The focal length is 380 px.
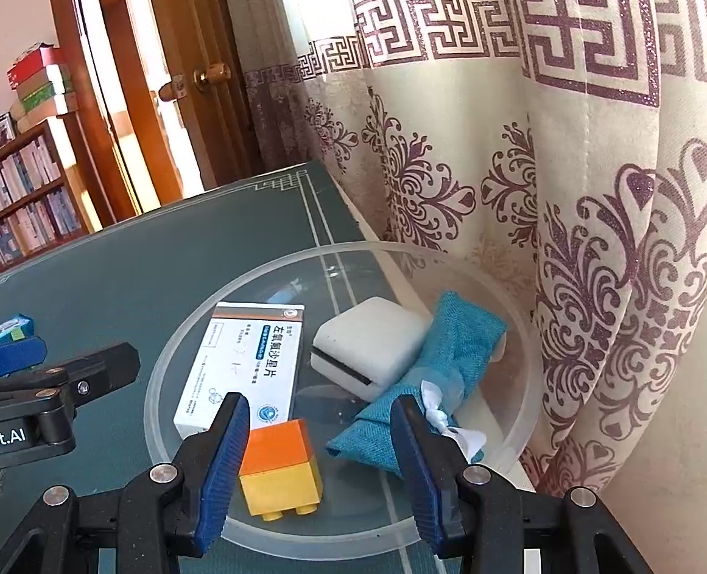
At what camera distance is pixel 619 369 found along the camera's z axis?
141 mm

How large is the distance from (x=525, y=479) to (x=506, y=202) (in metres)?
0.19

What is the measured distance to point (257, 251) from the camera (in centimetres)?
38.7

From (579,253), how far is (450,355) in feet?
0.27

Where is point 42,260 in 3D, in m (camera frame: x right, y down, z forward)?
(-0.586, -0.059, 0.530)

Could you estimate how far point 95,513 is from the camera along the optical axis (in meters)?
0.06

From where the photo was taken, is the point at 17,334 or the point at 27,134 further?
the point at 27,134

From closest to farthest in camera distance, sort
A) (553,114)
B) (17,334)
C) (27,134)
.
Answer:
(553,114)
(17,334)
(27,134)

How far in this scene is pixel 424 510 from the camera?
73mm

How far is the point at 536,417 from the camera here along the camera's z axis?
5.86 inches

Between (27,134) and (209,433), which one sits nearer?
(209,433)

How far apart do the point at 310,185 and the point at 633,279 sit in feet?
1.53

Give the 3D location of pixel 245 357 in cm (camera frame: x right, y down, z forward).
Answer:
(-6.5, 4.2, 21.6)

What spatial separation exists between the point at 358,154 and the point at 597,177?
0.42 m

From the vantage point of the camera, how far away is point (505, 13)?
0.18m

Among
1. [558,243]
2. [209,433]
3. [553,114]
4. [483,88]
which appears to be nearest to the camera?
[209,433]

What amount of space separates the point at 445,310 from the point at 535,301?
0.161 feet

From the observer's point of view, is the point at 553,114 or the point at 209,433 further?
the point at 553,114

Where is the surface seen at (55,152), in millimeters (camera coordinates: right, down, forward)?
(-1151, -557, 1061)

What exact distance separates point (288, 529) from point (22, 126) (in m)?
1.84

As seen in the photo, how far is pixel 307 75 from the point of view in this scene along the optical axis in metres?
0.62

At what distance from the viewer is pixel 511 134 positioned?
0.760ft

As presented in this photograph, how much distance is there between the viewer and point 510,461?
0.441 feet
